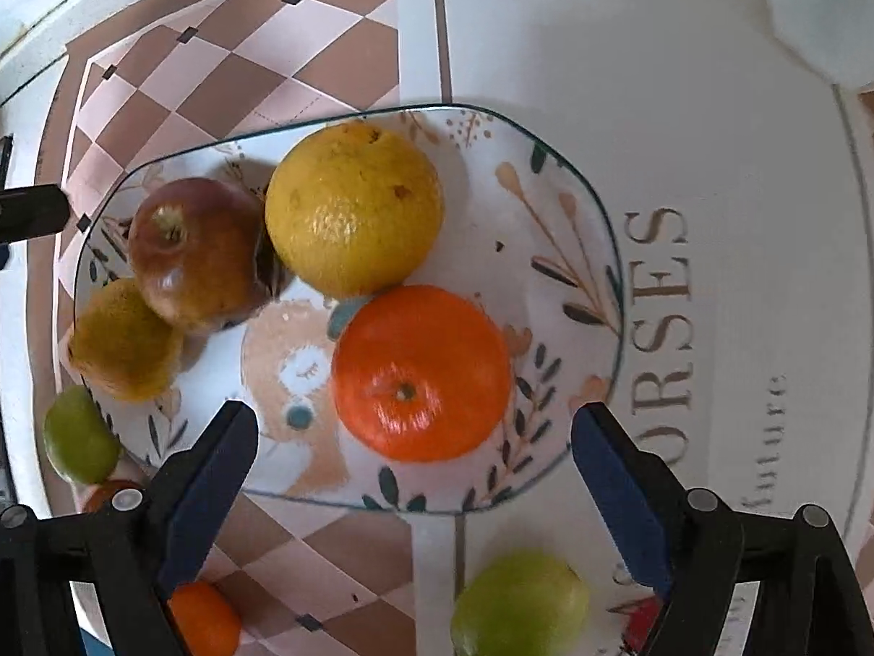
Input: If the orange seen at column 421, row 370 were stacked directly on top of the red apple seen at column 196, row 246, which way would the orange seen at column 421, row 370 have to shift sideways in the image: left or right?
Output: Left.
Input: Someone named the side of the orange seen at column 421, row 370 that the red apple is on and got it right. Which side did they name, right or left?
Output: Left.
